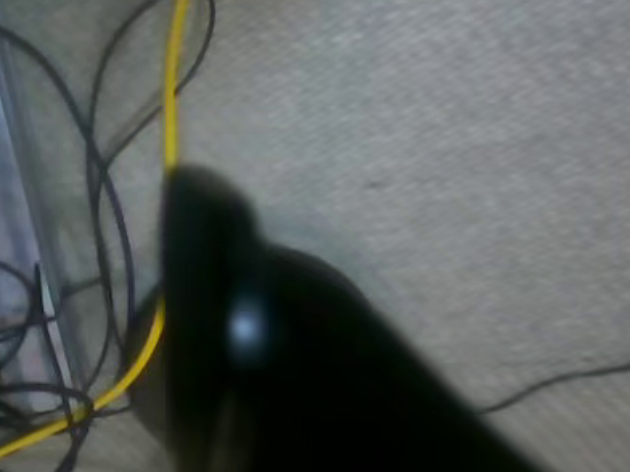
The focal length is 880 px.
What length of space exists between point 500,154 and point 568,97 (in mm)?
54

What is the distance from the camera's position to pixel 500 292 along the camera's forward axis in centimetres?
71.6

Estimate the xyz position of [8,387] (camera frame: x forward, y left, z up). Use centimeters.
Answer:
(66.6, 24.1, -12.1)

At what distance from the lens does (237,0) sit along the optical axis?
61.4cm

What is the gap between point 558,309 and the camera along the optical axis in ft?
2.374

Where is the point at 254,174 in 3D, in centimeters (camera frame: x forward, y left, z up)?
(66.3, 4.7, 4.5)

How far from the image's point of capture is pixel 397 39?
633mm

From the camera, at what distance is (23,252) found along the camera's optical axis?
2.063ft

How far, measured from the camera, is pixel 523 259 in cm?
70.5

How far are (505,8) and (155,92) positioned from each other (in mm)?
233

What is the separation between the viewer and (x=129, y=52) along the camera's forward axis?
2.033 ft

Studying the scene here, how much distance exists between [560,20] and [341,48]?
13.5cm

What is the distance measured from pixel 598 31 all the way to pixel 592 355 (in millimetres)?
244

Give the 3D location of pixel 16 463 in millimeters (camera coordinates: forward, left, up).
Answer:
(739, 260, -203)

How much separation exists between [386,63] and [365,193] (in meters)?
0.094

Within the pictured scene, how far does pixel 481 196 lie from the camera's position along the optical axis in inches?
26.88

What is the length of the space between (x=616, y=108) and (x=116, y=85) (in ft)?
1.094

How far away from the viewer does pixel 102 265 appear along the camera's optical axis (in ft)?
2.234
